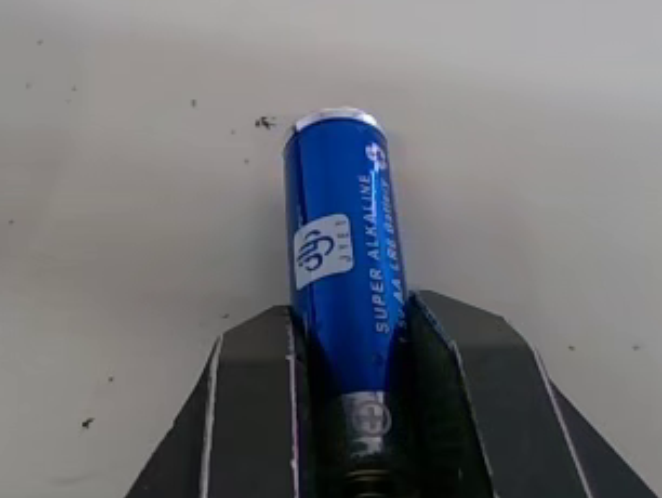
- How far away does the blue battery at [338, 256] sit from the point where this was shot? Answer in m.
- That's 0.097 metres.
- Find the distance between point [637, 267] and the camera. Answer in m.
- Approximately 0.109 metres.
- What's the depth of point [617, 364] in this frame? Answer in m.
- Its depth is about 0.101 metres.
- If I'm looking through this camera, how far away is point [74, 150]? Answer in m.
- About 0.116 metres from the camera.
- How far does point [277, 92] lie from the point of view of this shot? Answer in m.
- Close to 0.122 metres.
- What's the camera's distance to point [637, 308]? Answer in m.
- It's 0.106 metres away.
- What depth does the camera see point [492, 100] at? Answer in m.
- It's roughly 0.122 metres from the lens.
